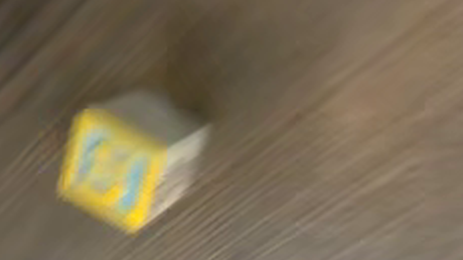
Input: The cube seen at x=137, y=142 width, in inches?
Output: 1.7 inches.
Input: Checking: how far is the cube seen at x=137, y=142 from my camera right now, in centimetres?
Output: 19.9 centimetres.
